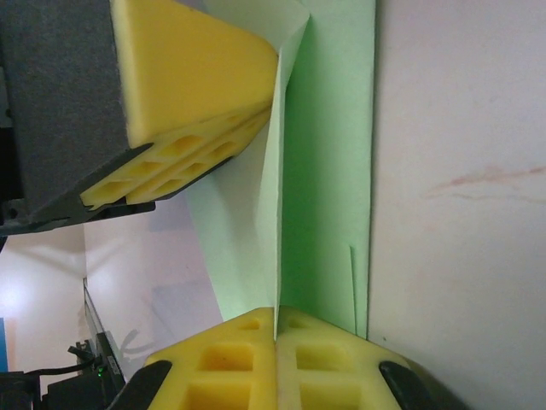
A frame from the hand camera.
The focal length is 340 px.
| shallower of the spot at pixel (157, 212) and the spot at pixel (340, 207) | spot at pixel (340, 207) |
| the spot at pixel (108, 125) depth value (millimetres) | 70 |
| Distance (the spot at pixel (340, 207), the spot at pixel (108, 125)) (millimetres) | 55 |
